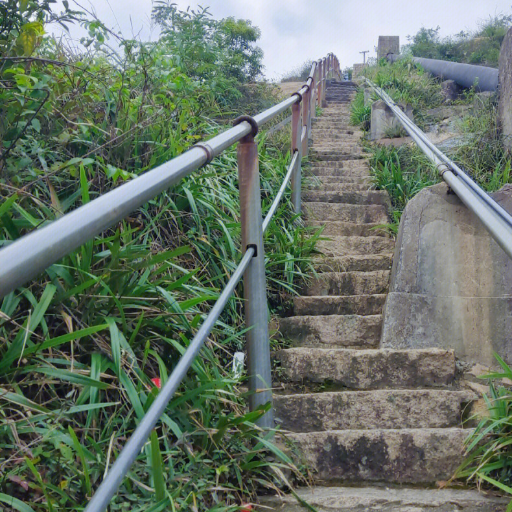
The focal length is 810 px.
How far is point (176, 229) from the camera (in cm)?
334.9
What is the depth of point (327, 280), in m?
4.015
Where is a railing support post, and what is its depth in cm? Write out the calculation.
Position in the image: (255, 284)
Opposite edges: (246, 138), (263, 426)
Size in the image = sqrt((263 - 246)**2 + (426 - 138)**2) = 289 px
Real size ~ 98.8 cm
Depth = focal length * real size / size in the image = 810 * 98.8 / 289 = 276.9 cm
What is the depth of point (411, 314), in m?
3.571
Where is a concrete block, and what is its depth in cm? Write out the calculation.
Position in the image: (461, 280)
Opposite edges: (444, 186), (469, 363)
Size in the image = sqrt((469 - 444)**2 + (363 - 186)**2) = 179 px
Real size ~ 79.5 cm
Depth = focal length * real size / size in the image = 810 * 79.5 / 179 = 359.7 cm
